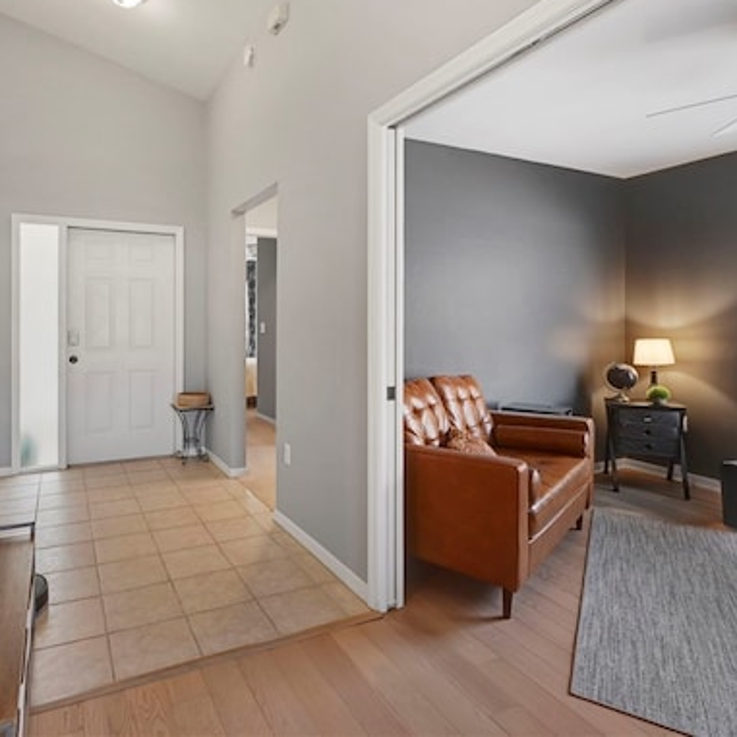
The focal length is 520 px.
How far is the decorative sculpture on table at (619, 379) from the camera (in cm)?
425.8
